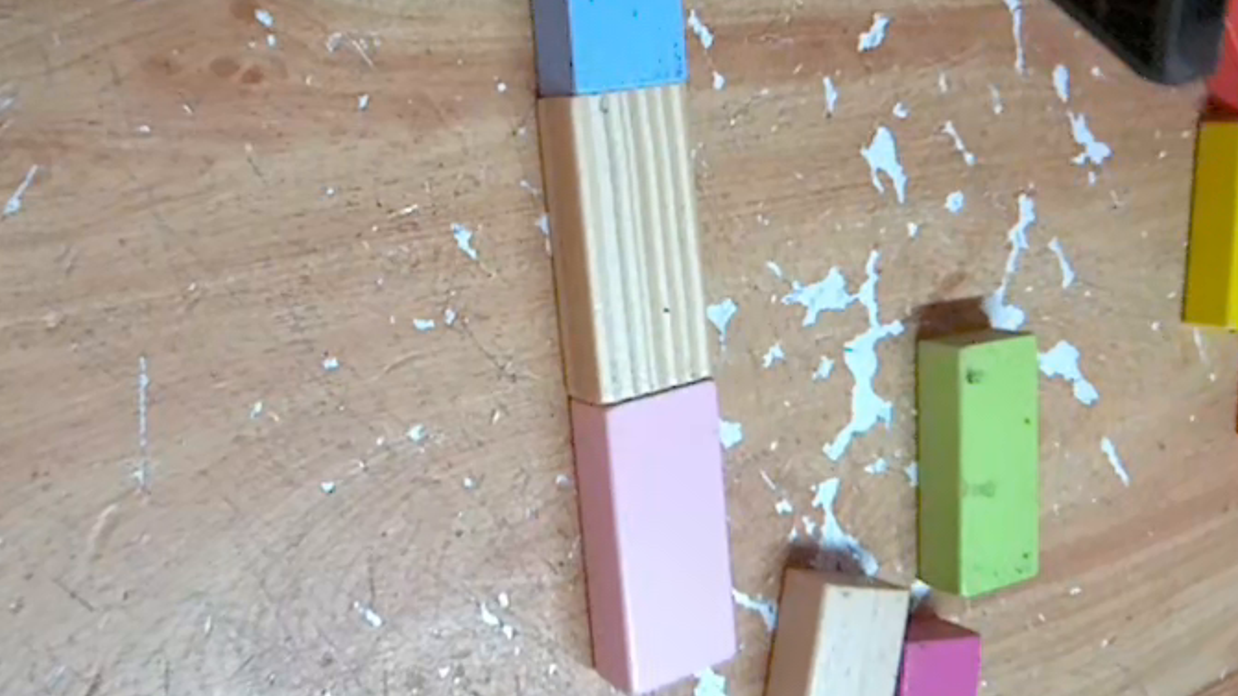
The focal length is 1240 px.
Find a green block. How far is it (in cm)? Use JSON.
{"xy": [969, 370], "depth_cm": 31.1}
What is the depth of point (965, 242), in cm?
32.6
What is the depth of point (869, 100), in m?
0.306
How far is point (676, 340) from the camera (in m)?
0.264
